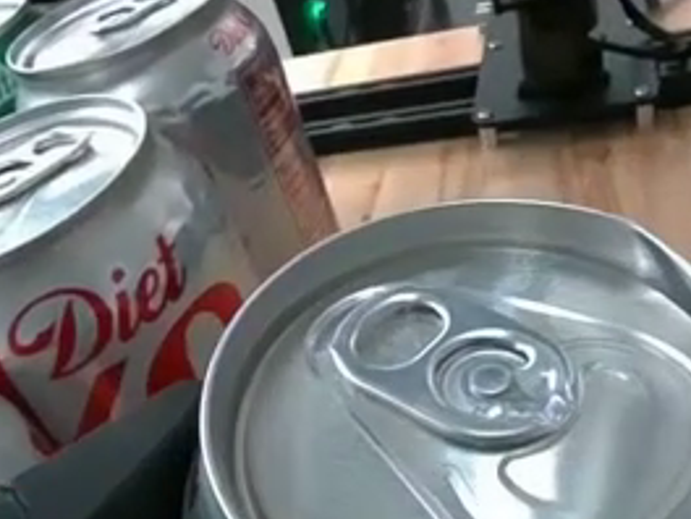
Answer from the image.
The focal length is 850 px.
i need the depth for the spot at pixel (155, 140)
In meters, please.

Close to 0.152 m.

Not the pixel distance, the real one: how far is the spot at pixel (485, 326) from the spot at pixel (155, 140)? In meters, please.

Looks like 0.084 m.

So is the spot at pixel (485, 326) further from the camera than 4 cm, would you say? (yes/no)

Yes

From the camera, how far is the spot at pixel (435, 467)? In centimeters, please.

Looks like 7.7 cm.

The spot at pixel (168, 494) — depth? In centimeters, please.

That's 8.5 cm.

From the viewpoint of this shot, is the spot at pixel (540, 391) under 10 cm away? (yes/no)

Yes

